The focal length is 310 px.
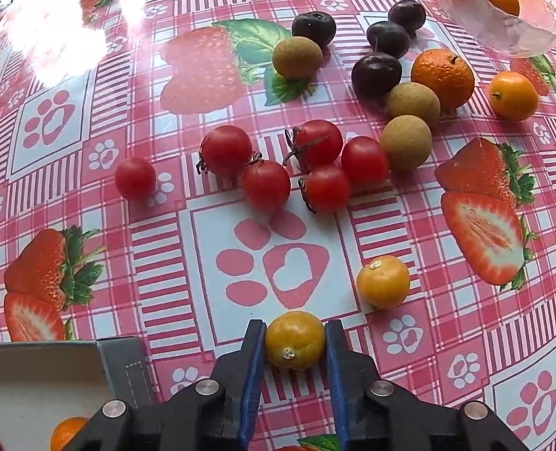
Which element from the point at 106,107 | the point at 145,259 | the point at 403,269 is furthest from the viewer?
the point at 106,107

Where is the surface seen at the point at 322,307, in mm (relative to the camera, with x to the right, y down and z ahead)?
(19, 35, 128)

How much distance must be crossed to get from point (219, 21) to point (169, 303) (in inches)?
6.98

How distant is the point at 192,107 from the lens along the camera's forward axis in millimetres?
154

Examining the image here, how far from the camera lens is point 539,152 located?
152mm

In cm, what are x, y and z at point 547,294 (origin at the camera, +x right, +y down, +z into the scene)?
(15.9, 3.8, 12.8)

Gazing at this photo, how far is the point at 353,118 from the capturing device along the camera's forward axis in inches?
6.01

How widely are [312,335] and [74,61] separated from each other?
0.786 feet

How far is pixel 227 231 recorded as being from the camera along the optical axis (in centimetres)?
13.7

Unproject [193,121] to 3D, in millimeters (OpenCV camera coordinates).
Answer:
(-44, -55, 152)

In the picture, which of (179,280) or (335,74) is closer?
(179,280)

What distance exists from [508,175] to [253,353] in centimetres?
17.1

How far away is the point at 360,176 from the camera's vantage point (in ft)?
0.422

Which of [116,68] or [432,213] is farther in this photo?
[116,68]

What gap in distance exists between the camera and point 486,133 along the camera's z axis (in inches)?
6.00

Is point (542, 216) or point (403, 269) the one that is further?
point (542, 216)

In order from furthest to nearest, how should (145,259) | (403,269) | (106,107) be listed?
(106,107) → (145,259) → (403,269)

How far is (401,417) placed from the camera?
57mm

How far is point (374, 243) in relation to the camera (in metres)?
0.136

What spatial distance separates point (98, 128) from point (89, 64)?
6.7 centimetres

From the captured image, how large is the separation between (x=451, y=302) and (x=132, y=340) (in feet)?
0.480

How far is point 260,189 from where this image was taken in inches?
4.91

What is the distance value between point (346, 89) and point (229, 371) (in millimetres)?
149
